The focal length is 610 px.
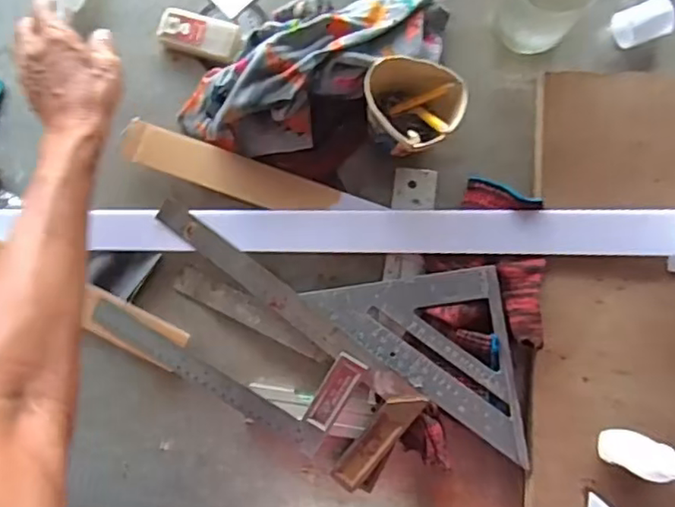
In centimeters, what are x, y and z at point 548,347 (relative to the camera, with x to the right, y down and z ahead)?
(18.2, 8.4, 57.3)

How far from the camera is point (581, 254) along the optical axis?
0.58m

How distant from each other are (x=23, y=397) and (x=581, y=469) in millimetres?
463

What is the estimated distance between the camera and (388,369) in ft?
1.80

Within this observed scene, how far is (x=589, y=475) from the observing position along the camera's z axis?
0.56 meters

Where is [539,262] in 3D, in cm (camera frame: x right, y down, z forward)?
(17.2, 0.8, 56.4)

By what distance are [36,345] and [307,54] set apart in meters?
0.34

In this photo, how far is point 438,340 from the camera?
56.7 cm

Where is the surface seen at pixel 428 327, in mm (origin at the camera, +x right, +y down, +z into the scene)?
(78, 67, 568)

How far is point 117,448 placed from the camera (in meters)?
0.57

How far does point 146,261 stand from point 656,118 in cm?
48.7

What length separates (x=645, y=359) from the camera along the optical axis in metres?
0.57

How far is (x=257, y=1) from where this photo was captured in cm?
61.2

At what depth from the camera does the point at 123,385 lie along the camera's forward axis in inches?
22.57

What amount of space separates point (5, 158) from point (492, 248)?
1.603 feet

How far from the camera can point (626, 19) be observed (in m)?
0.59

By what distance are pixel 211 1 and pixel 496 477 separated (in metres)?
0.53

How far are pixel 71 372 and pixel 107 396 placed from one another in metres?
0.23
